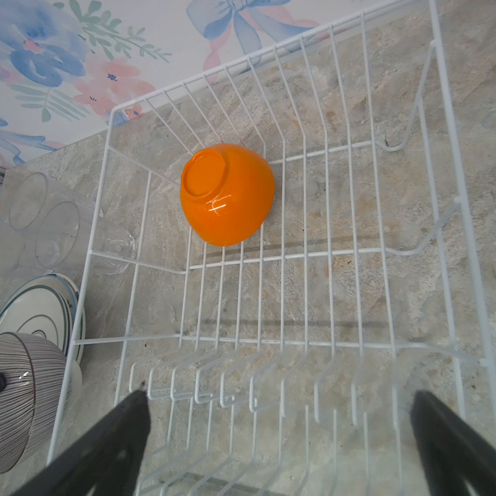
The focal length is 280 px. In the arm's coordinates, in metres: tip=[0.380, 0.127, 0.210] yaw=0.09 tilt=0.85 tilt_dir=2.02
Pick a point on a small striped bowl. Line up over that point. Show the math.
Small striped bowl: at (11, 426)
Going straight down, the gripper lands at: (353, 366)
Error right in the picture ≈ -0.346 m
Error up in the picture ≈ -0.056 m
Picture right, in the arm's axes = (cos(yaw), sin(yaw)) = (cos(0.09), sin(0.09)) = (0.996, 0.090)
Picture up, in the arm's axes = (-sin(yaw), cos(yaw)) = (-0.090, 0.996)
Move = error right * picture right + error up * picture up = -0.346 * (0.996, 0.090) + (-0.056) * (-0.090, 0.996) = (-0.340, -0.087) m
Target = tip + move = (0.380, 0.127) + (-0.340, -0.087) = (0.040, 0.040) m
Distance to move = sqrt((-0.340)^2 + (-0.087)^2) = 0.351 m
Lined up to begin with (within 0.02 m)? 0.351 >= 0.02, so no
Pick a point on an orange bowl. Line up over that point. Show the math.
Orange bowl: at (226, 178)
Going straight down, the gripper lands at: (353, 366)
Error right in the picture ≈ -0.101 m
Error up in the picture ≈ 0.170 m
Picture right, in the arm's axes = (cos(yaw), sin(yaw)) = (cos(0.09), sin(0.09)) = (0.996, 0.090)
Picture up, in the arm's axes = (-sin(yaw), cos(yaw)) = (-0.090, 0.996)
Move = error right * picture right + error up * picture up = -0.101 * (0.996, 0.090) + 0.170 * (-0.090, 0.996) = (-0.116, 0.160) m
Target = tip + move = (0.380, 0.127) + (-0.116, 0.160) = (0.264, 0.287) m
Distance to move = sqrt((-0.116)^2 + 0.160^2) = 0.198 m
Lined up to begin with (within 0.02 m)? 0.198 >= 0.02, so no
